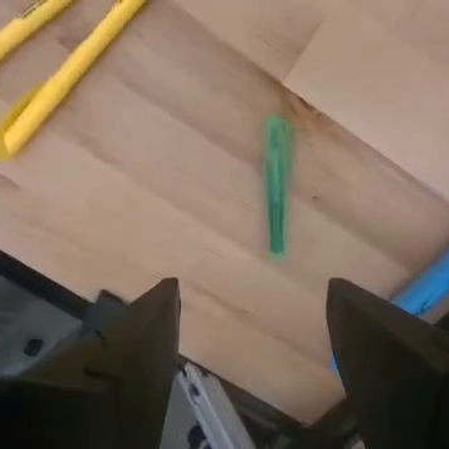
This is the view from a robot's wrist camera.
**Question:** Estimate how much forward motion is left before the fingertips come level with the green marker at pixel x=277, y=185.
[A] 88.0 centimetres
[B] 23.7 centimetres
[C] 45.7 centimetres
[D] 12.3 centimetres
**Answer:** D

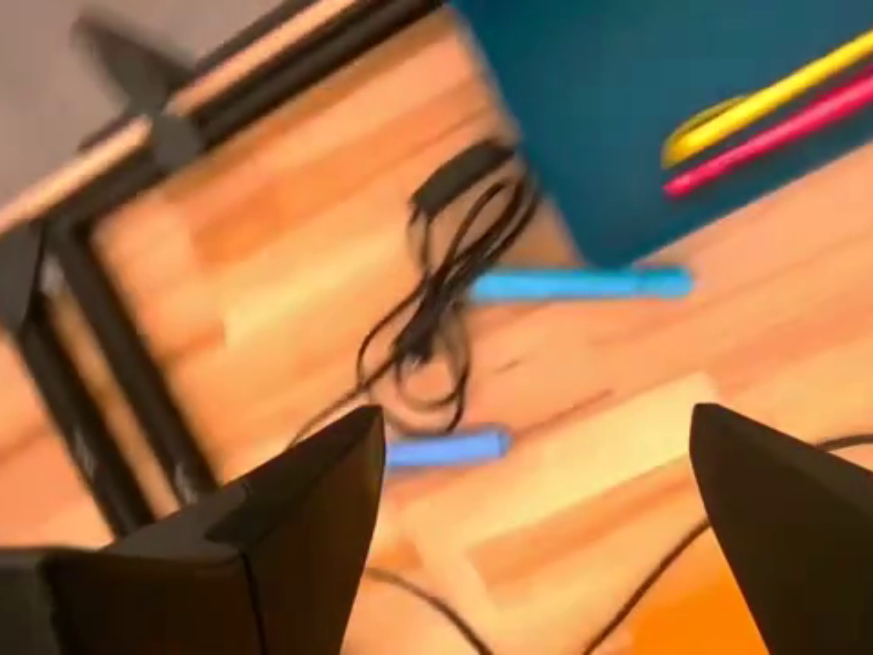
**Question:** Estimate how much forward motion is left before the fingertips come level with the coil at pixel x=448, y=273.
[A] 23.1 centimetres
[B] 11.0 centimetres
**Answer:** A

